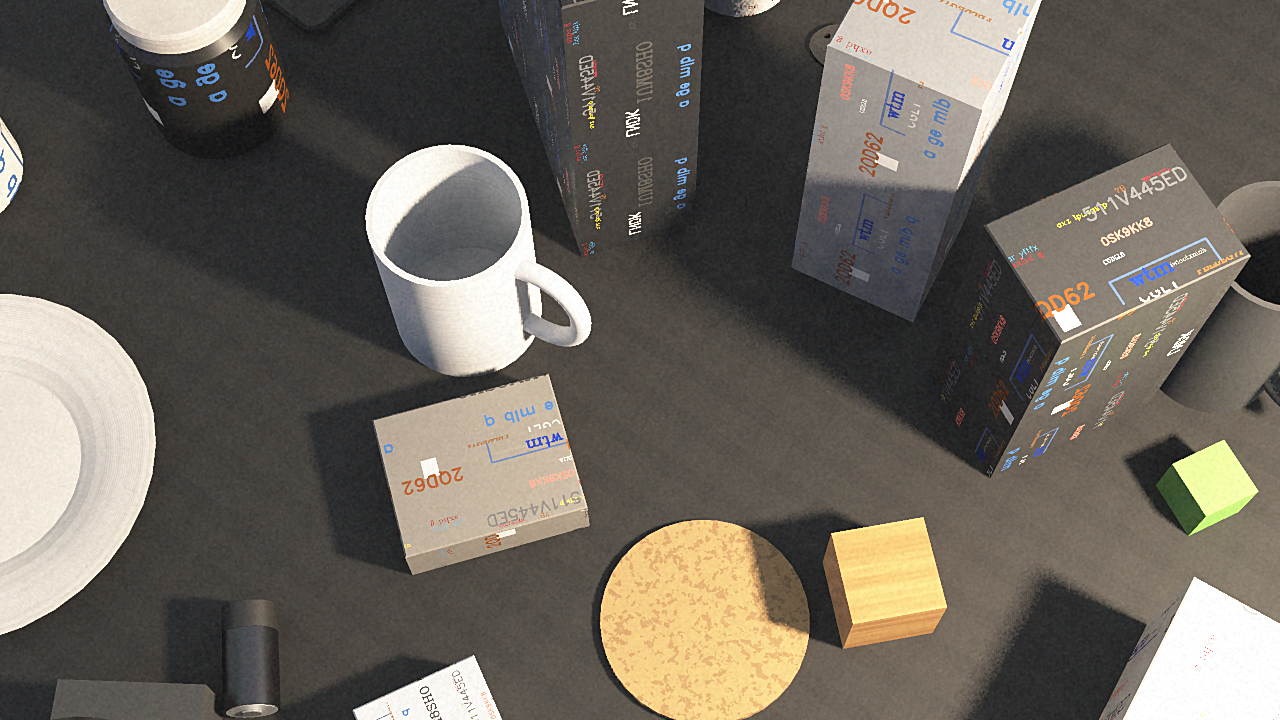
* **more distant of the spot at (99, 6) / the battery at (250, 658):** the spot at (99, 6)
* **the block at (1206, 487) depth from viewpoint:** 0.793 metres
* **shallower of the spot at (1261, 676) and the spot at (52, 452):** the spot at (1261, 676)
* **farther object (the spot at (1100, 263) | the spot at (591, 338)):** the spot at (591, 338)
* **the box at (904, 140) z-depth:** 0.726 metres
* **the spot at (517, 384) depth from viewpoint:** 0.819 metres
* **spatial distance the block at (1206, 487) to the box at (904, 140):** 0.230 metres
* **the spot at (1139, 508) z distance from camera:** 0.820 metres
